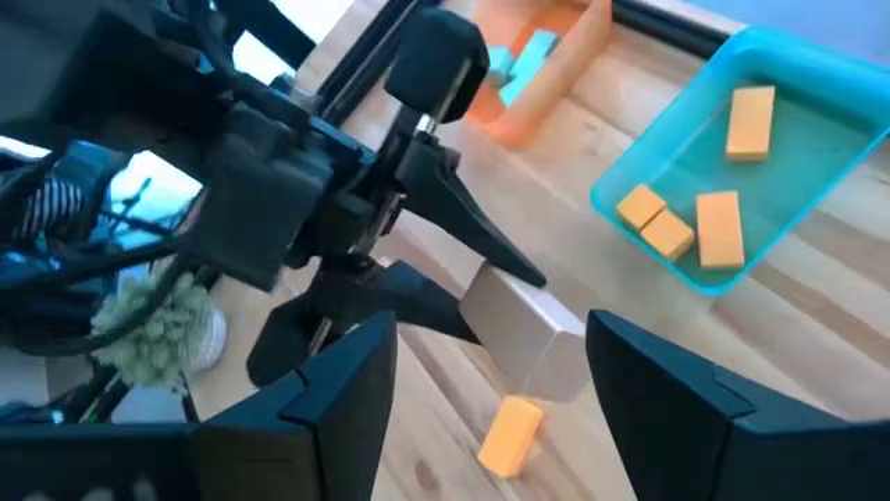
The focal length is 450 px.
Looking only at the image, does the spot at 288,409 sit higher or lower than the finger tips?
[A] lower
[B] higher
A
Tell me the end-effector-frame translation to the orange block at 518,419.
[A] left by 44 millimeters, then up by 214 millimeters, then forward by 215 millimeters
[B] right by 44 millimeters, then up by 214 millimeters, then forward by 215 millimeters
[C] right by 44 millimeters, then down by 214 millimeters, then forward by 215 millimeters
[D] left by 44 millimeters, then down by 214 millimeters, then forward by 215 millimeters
C
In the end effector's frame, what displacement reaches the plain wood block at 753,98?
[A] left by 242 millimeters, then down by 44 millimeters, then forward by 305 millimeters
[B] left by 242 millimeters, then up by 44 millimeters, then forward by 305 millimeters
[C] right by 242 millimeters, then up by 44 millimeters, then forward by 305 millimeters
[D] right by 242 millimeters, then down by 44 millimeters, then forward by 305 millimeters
C
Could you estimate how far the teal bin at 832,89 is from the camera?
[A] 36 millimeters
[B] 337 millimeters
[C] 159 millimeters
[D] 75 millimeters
B
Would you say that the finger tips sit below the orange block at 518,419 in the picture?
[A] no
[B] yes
A
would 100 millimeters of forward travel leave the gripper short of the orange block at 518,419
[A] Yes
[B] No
A
